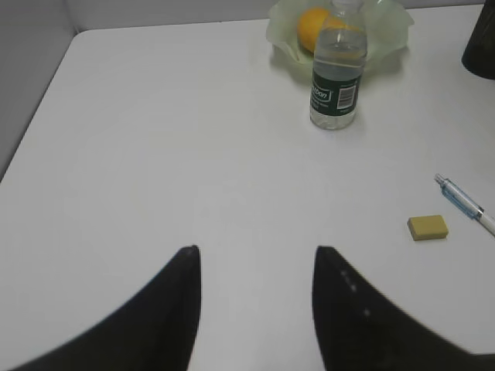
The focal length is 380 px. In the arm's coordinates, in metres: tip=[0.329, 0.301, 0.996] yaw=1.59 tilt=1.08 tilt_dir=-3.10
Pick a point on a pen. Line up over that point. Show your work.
Pen: at (451, 191)
Spot straight below the gripper: below the image
Offset right in the image ≈ 0.206 m
Offset up in the image ≈ 0.202 m
Image right, in the arm's axes = (cos(yaw), sin(yaw)) = (cos(1.59), sin(1.59)) = (-0.019, 1.000)
Image up, in the arm's axes = (-sin(yaw), cos(yaw)) = (-1.000, -0.019)
Move = offset right * image right + offset up * image up = 0.206 * (-0.019, 1.000) + 0.202 * (-1.000, -0.019) = (-0.206, 0.202) m
Target = tip + move = (0.329, 0.301) + (-0.206, 0.202) = (0.123, 0.503) m
Length of the move = sqrt((-0.206)^2 + 0.202^2) = 0.289 m
Lined up before the move (within 0.02 m)? 0.289 >= 0.02, so no
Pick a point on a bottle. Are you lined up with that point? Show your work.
Bottle: at (339, 61)
Spot straight below the gripper: below the image
Offset right in the image ≈ 0.090 m
Offset up in the image ≈ 0.314 m
Image right, in the arm's axes = (cos(yaw), sin(yaw)) = (cos(1.59), sin(1.59)) = (-0.019, 1.000)
Image up, in the arm's axes = (-sin(yaw), cos(yaw)) = (-1.000, -0.019)
Move = offset right * image right + offset up * image up = 0.090 * (-0.019, 1.000) + 0.314 * (-1.000, -0.019) = (-0.316, 0.084) m
Target = tip + move = (0.329, 0.301) + (-0.316, 0.084) = (0.013, 0.385) m
Length of the move = sqrt((-0.316)^2 + 0.084^2) = 0.327 m
Lined up (within 0.02 m)? 0.327 >= 0.02, so no
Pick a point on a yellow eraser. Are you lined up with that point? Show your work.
Yellow eraser: at (430, 227)
Spot straight below the gripper: below the image
Offset right in the image ≈ 0.170 m
Offset up in the image ≈ 0.156 m
Image right, in the arm's axes = (cos(yaw), sin(yaw)) = (cos(1.59), sin(1.59)) = (-0.019, 1.000)
Image up, in the arm's axes = (-sin(yaw), cos(yaw)) = (-1.000, -0.019)
Move = offset right * image right + offset up * image up = 0.170 * (-0.019, 1.000) + 0.156 * (-1.000, -0.019) = (-0.159, 0.167) m
Target = tip + move = (0.329, 0.301) + (-0.159, 0.167) = (0.170, 0.468) m
Length of the move = sqrt((-0.159)^2 + 0.167^2) = 0.231 m
Lined up (within 0.02 m)? 0.231 >= 0.02, so no
